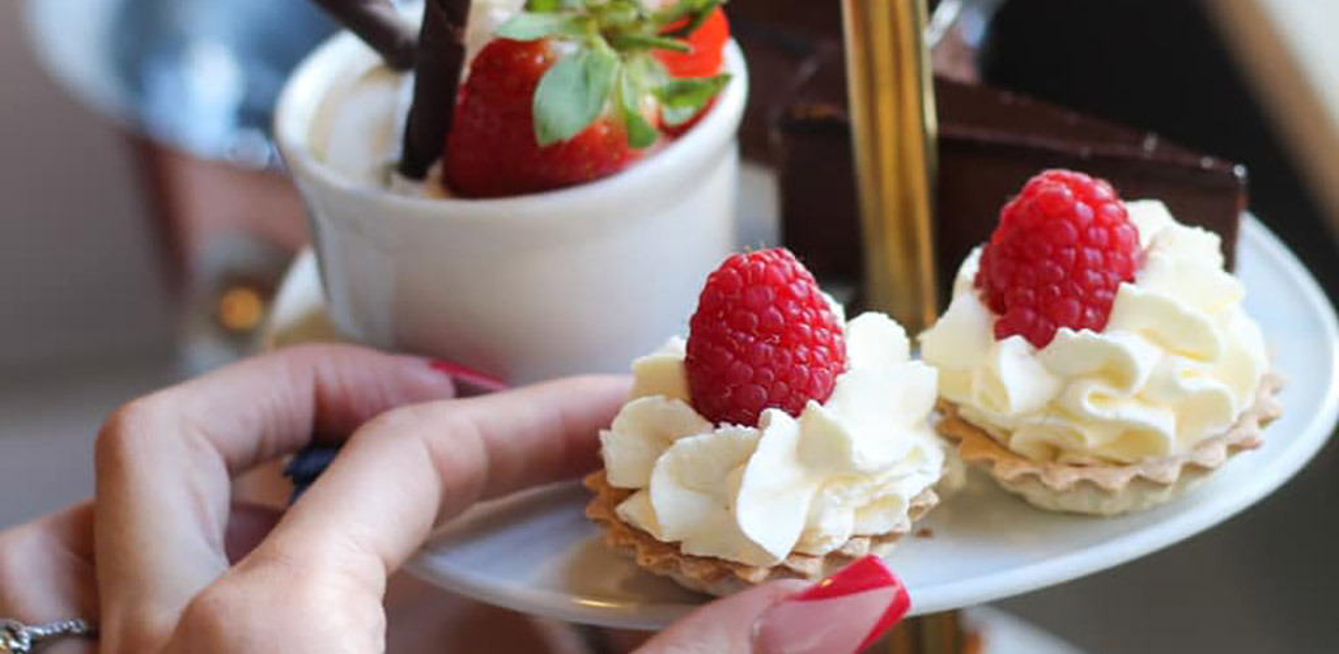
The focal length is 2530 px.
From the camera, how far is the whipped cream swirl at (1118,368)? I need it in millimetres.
348 millimetres.
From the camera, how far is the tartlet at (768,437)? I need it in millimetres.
333 millimetres.
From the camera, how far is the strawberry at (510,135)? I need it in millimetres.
373 millimetres.
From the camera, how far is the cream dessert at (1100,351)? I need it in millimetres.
346 millimetres.
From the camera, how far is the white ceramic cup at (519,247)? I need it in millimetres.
379 millimetres.
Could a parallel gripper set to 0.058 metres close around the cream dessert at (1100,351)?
Yes.
